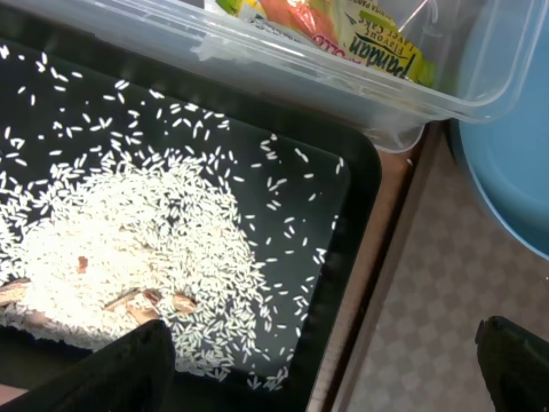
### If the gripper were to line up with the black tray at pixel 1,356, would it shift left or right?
Left, as far as I can tell.

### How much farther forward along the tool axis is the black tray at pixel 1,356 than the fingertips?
Still 8.4 centimeters.

